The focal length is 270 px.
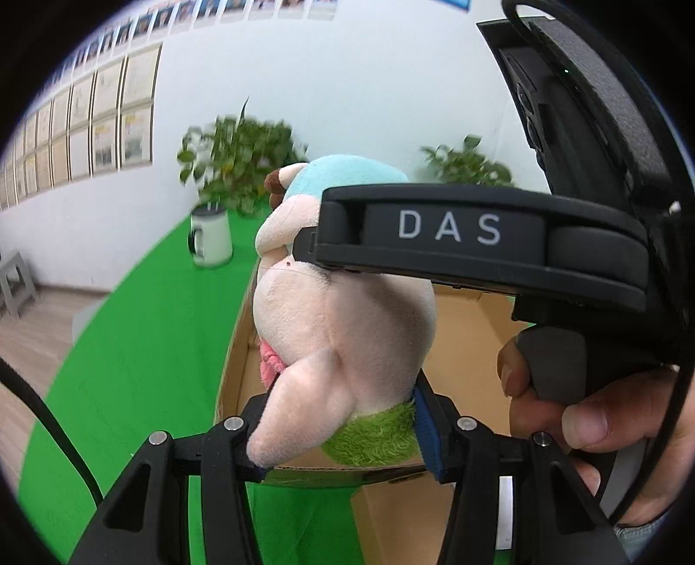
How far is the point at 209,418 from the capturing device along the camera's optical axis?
24.6 cm

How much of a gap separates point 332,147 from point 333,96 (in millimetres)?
230

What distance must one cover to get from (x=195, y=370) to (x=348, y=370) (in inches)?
11.27

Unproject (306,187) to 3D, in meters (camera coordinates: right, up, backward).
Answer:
(-0.018, 0.050, -0.109)

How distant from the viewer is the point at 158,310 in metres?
0.361

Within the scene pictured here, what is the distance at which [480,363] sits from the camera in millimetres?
377

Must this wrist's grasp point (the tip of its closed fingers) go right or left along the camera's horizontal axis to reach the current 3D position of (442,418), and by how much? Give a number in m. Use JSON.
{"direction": "right", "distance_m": 0.032}

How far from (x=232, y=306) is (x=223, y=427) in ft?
1.197

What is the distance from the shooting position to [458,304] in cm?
49.9

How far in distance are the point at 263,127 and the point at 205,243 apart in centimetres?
64.8

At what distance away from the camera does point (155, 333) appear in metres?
0.322

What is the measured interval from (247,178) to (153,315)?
0.589 meters

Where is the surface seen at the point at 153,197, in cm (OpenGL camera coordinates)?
(-96.0, 51.2, -98.7)

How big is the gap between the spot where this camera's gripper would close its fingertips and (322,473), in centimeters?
10.5

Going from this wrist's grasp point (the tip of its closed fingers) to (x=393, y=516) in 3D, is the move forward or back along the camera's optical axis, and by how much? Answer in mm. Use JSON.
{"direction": "forward", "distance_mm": 22}

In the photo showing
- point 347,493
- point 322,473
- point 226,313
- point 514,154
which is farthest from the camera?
point 514,154

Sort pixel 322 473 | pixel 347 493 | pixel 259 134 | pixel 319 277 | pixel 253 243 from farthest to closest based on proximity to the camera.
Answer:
pixel 259 134 → pixel 253 243 → pixel 347 493 → pixel 322 473 → pixel 319 277

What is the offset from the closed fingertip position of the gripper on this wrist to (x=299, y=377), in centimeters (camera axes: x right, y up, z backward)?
(-1.5, 1.1, 5.0)

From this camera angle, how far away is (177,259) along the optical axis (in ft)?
1.607

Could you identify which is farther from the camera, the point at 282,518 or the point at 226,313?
the point at 226,313

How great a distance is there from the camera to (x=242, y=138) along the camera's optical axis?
747 mm

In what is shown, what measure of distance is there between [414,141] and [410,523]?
1236mm

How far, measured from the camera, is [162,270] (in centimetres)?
45.1

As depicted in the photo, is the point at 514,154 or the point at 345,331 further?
the point at 514,154

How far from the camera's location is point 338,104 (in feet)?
2.891

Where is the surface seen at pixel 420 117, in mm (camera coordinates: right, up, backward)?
(306, 790, -927)

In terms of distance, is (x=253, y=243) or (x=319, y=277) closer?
(x=319, y=277)
